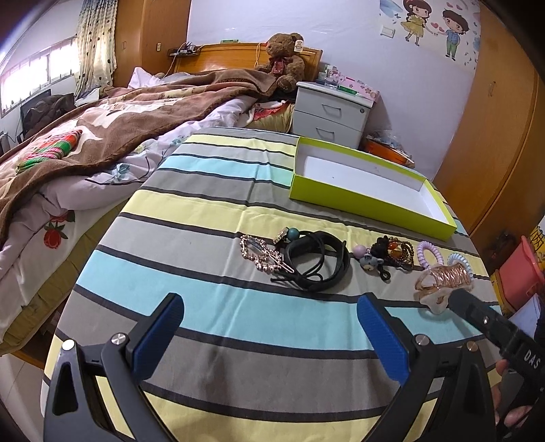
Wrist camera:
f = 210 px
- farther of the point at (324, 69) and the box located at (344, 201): point at (324, 69)
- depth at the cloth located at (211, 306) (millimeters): 153
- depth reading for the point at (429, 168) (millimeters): 1147
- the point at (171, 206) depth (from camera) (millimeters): 224
